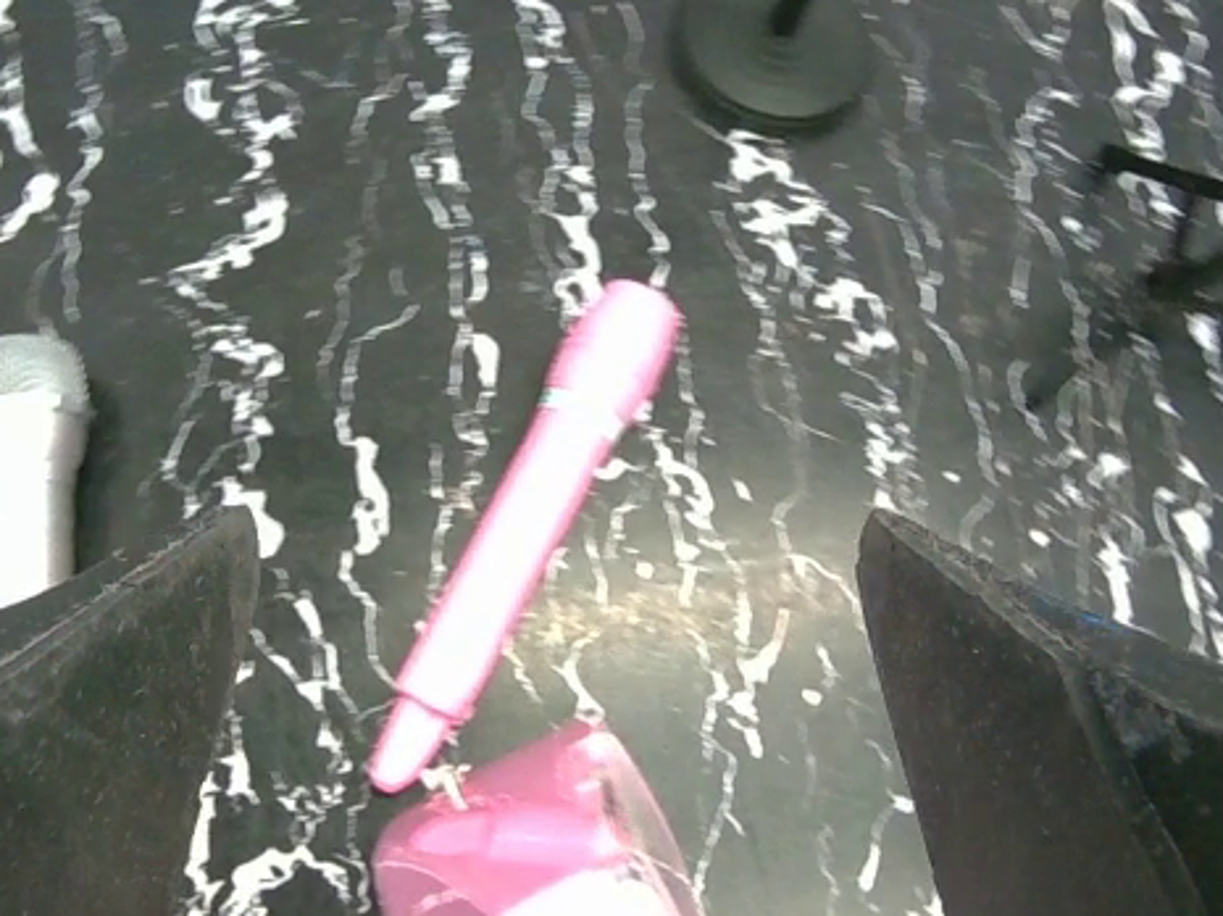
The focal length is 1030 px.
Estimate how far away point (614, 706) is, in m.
0.44
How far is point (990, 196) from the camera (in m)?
0.54
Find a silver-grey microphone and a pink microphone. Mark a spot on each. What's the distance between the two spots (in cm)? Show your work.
Silver-grey microphone: pixel (24, 409), depth: about 40.8 cm
Pink microphone: pixel (608, 364), depth: about 44.4 cm
Offset across the image: about 23.5 cm
Depth offset = 44.4 - 40.8 = 3.6 cm
Straight-line distance = sqrt(offset across the image^2 + depth offset^2) = sqrt(23.5^2 + 3.6^2) = 23.8 cm
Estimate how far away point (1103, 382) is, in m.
0.51
